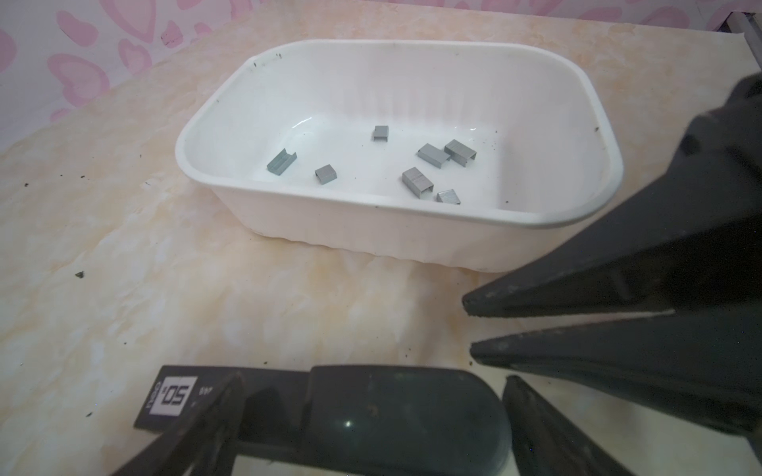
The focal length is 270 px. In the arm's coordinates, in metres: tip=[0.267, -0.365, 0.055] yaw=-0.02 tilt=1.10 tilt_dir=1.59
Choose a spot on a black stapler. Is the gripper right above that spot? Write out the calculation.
Black stapler: at (392, 411)
Spot straight below the gripper: (368, 391)
Error right in the picture ≈ 0.008 m
Error up in the picture ≈ -0.007 m
Picture right, in the arm's axes = (cos(yaw), sin(yaw)) = (cos(-0.02), sin(-0.02)) = (1.000, -0.020)
Picture up, in the arm's axes = (-sin(yaw), cos(yaw)) = (0.020, 1.000)
Move = error right × picture right + error up × picture up = 0.008 × (1.000, -0.020) + (-0.007) × (0.020, 1.000) = (0.008, -0.007) m
Target = tip + move = (0.267, -0.365) + (0.008, -0.007) = (0.275, -0.372) m
Distance to move = √(0.008² + (-0.007)²) = 0.011 m
Lined up (within 0.02 m)? 0.011 < 0.02, so yes
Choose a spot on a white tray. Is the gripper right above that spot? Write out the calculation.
White tray: at (185, 140)
Spot straight below the gripper: (368, 391)
Error right in the picture ≈ -0.111 m
Error up in the picture ≈ 0.128 m
Picture right, in the arm's axes = (cos(yaw), sin(yaw)) = (cos(-0.02), sin(-0.02)) = (1.000, -0.020)
Picture up, in the arm's axes = (-sin(yaw), cos(yaw)) = (0.020, 1.000)
Move = error right × picture right + error up × picture up = -0.111 × (1.000, -0.020) + 0.128 × (0.020, 1.000) = (-0.108, 0.130) m
Target = tip + move = (0.267, -0.365) + (-0.108, 0.130) = (0.159, -0.235) m
Distance to move = √((-0.108)² + 0.130²) = 0.169 m
Lined up (within 0.02 m)? 0.169 ≥ 0.02, so no
